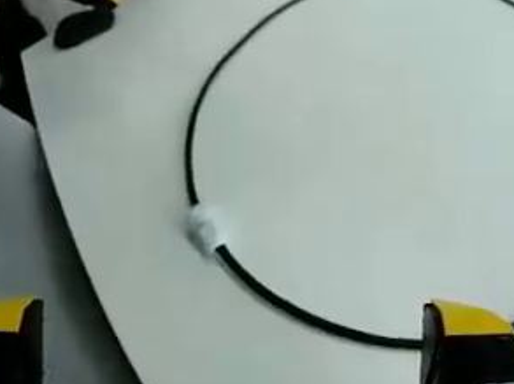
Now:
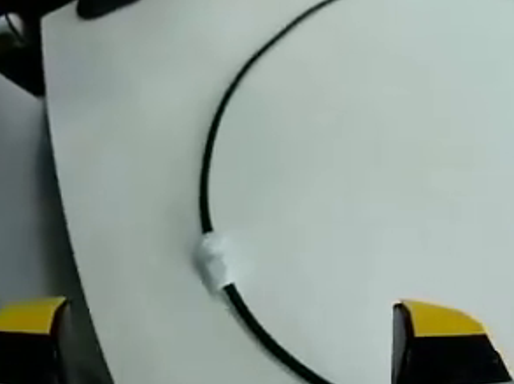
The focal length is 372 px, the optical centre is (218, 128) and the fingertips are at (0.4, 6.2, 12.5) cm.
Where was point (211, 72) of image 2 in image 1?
[184, 77]
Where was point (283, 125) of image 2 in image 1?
[254, 111]
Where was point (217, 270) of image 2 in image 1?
[208, 235]
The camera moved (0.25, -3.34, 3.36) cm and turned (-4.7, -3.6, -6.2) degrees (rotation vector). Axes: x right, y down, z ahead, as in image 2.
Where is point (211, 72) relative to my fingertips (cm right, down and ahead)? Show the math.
Same point in image 1: (184, 77)
Lens distortion: small
Without the rotation = (184, 77) rotated by (4.7, 3.6, 6.2) degrees = (215, 44)
Disparity in y = 44 - 72 = -28 px
Pixels from centre = 44 - 128 = -84 px
Depth = (focal length · move down - pixels from centre · move ahead) / disparity = (372 · (-3.34) - (-84) · 3.36) / (-28) = (-1242.48 - (-282.24)) / (-28) = -960.24 / (-28) = 34.3 cm
Right of the camera = (x - centre x) · depth / focal length = (211 - 218) · 34.3 / 372 = -0.6 cm
Down from the camera = (y - centre y) · depth / focal length = (72 - 128) · 34.3 / 372 = -5.2 cm
From the fingertips = (right, down, depth) - fingertips = (-0.6, -5.2, 34.3) - (0.4, 6.2, 12.5) = (-1.0, -11.4, 21.8) cm
Between the fingers? no
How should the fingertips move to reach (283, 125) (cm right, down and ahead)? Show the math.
Same point in image 1: (254, 111)
Lens distortion: small
Without the rotation = (254, 111) rotated by (4.7, 3.6, 6.2) degrees = (281, 85)
Disparity in y = 85 - 125 = -40 px
Pixels from centre = 85 - 128 = -43 px
Depth = (focal length · move down - pixels from centre · move ahead) / disparity = (372 · (-3.34) - (-43) · 3.36) / (-40) = (-1242.48 - (-144.48)) / (-40) = -1098 / (-40) = 27.4 cm
Right of the camera = (x - centre x) · depth / focal length = (283 - 218) · 27.4 / 372 = 4.8 cm
Down from the camera = (y - centre y) · depth / focal length = (125 - 128) · 27.4 / 372 = -0.2 cm
From the fingertips = (right, down, depth) - fingertips = (4.8, -0.2, 27.4) - (0.4, 6.2, 12.5) = (4.4, -6.4, 14.9) cm
Between the fingers? no
